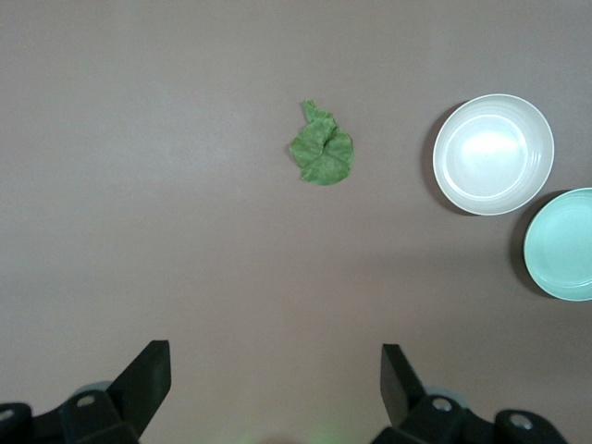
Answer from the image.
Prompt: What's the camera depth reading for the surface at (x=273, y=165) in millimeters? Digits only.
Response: 625

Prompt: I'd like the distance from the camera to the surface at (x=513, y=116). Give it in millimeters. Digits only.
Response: 584

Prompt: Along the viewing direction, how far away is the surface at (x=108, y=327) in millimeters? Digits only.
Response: 678

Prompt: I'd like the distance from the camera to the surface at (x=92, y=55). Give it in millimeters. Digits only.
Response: 604

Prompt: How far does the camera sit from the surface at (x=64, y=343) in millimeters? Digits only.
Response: 686

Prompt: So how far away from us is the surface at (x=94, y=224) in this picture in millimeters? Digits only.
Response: 648

